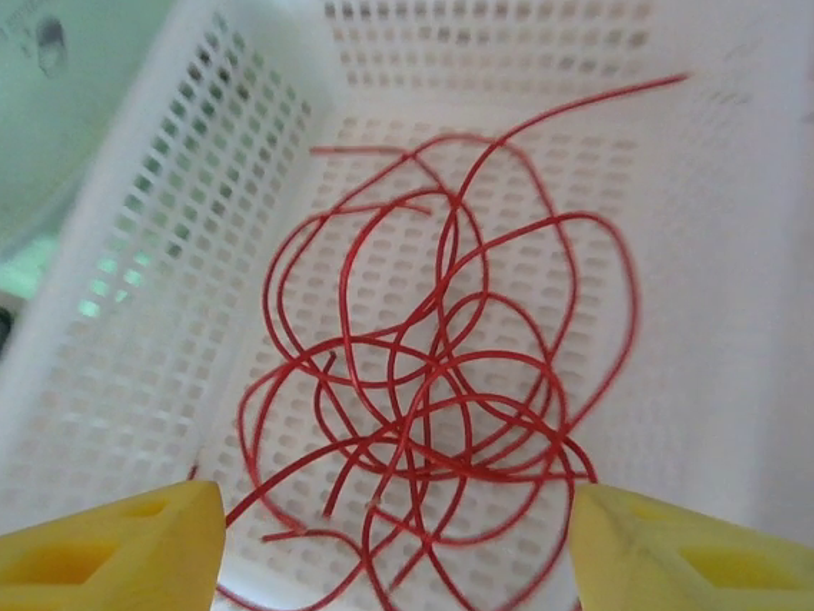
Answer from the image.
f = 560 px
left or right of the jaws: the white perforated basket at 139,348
Left.

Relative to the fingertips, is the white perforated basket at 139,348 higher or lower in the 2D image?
Higher.

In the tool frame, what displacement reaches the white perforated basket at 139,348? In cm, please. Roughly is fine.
12 cm left, 6 cm down and 16 cm forward.

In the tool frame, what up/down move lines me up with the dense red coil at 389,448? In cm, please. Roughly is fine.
11 cm down.

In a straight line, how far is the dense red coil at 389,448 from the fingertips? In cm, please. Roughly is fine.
18 cm.

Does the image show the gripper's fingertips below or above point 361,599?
Above.

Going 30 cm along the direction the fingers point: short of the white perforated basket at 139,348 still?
No.

